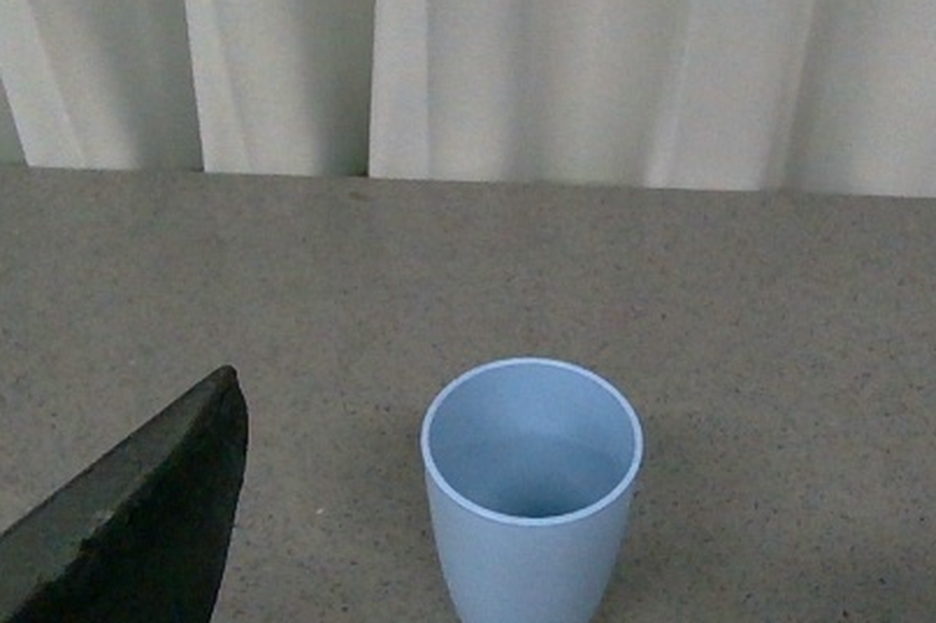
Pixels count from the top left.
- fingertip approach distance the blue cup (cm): 20
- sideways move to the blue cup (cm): 1 to the left
